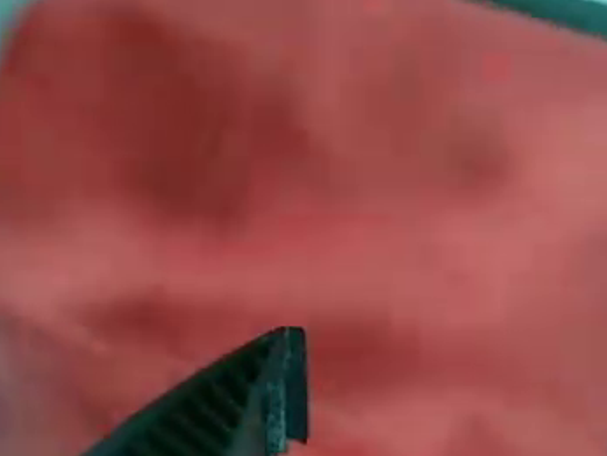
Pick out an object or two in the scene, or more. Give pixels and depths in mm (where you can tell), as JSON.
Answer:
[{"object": "red shirt", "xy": [353, 171]}, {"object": "dark shirt", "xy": [583, 4], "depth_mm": 173}]

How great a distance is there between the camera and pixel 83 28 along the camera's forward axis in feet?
0.546

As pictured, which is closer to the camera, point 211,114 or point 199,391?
point 199,391

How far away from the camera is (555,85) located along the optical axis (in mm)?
167

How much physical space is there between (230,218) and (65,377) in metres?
0.054

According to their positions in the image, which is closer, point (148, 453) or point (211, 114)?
point (148, 453)

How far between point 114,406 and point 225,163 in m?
0.062

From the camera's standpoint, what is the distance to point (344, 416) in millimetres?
189

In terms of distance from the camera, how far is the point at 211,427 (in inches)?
4.16

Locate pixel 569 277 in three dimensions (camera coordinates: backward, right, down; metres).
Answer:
(-0.182, 0.062, 0.012)

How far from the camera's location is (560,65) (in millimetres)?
167

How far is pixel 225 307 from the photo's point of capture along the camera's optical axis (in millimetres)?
181

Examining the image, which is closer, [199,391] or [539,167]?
[199,391]

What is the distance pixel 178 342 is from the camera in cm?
18.3

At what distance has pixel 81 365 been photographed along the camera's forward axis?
0.183 m

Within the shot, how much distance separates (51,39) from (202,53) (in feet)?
0.102

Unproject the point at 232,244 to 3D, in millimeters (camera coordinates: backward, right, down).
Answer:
(-176, -16, 4)

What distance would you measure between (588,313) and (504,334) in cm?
2.1
